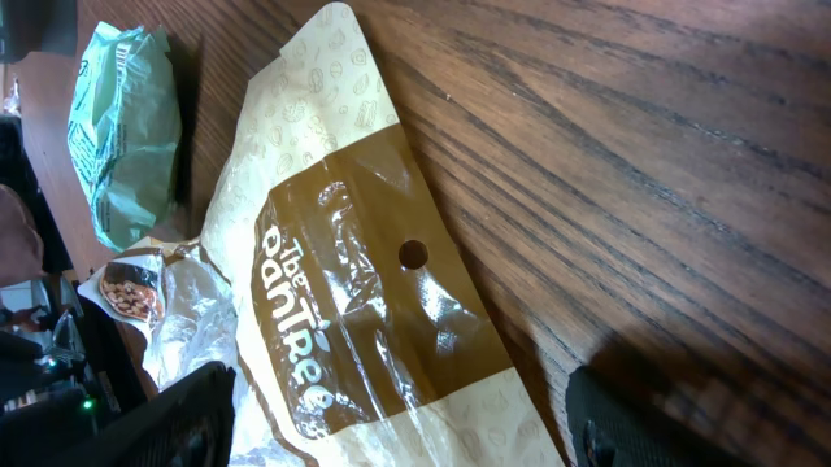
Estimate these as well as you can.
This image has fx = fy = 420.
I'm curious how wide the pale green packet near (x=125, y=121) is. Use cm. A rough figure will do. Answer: That'd be about 6 cm.
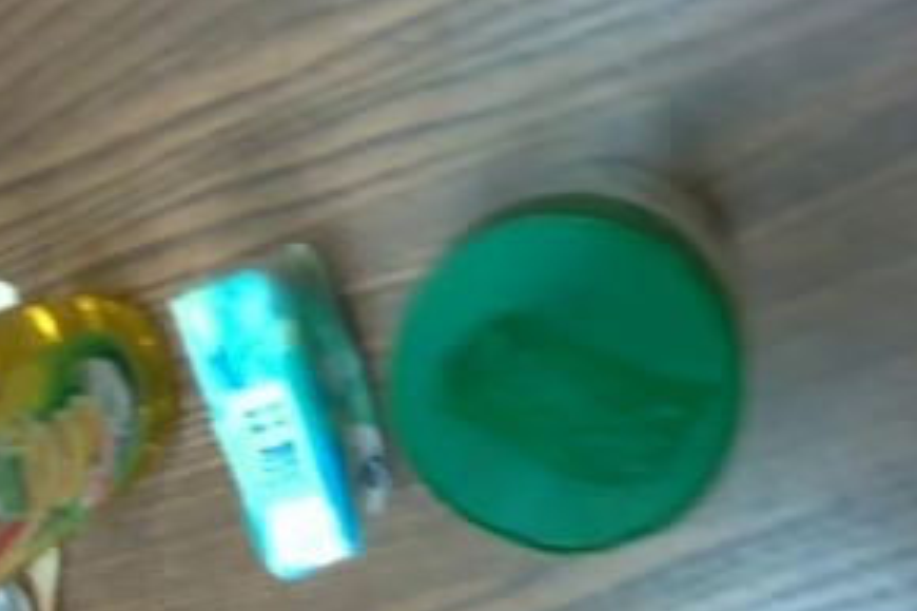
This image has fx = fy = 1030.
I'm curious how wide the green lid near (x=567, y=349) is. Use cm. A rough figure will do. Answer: That'd be about 7 cm.
